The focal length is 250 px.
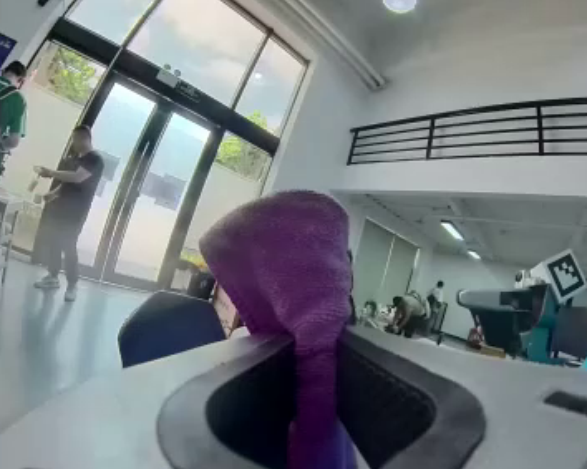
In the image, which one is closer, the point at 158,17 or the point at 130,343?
the point at 130,343

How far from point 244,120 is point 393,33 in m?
3.855

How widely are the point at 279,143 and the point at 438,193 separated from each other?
256.2cm

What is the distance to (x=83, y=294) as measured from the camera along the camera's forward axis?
2248mm

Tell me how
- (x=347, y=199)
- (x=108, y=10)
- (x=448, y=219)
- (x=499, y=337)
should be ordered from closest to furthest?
(x=499, y=337)
(x=108, y=10)
(x=448, y=219)
(x=347, y=199)

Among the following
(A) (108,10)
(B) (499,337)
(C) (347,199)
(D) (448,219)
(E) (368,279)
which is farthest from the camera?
(E) (368,279)

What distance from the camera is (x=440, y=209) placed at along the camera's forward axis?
427.0 cm

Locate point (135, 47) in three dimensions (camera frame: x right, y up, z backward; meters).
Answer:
(-2.098, 2.349, -2.410)

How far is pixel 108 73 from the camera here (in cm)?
227.8

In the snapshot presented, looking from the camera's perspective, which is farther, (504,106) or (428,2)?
(428,2)

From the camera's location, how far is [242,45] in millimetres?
3284

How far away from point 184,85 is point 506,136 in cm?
431.0

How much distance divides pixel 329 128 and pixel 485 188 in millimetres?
2800

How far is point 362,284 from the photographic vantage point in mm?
5760

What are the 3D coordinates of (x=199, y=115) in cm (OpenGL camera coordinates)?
(-131.8, 162.6, -311.6)

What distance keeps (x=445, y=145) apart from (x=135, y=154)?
13.713 feet

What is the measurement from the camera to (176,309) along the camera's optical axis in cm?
98.3

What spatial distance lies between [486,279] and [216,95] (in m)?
7.329

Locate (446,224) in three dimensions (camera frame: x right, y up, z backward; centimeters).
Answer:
(272.3, 13.3, -398.8)

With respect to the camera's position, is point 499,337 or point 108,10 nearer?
point 499,337

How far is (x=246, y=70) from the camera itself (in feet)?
11.183

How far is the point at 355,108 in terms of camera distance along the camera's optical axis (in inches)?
179.24

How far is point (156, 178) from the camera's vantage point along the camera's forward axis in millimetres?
2960
